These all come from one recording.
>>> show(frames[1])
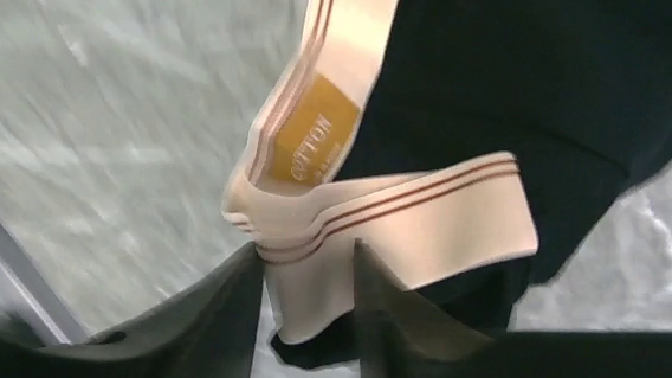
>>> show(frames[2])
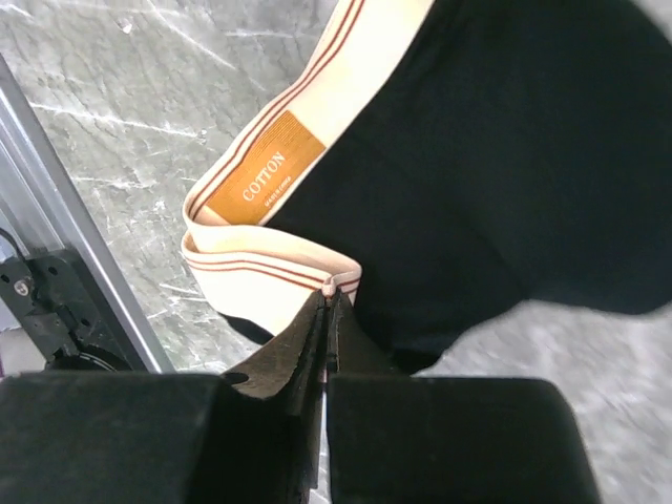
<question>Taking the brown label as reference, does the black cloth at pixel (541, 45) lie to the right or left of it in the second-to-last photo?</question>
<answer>right</answer>
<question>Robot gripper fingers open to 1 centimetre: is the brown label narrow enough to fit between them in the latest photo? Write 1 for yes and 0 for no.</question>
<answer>0</answer>
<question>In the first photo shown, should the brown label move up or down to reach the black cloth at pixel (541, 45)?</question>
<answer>up</answer>
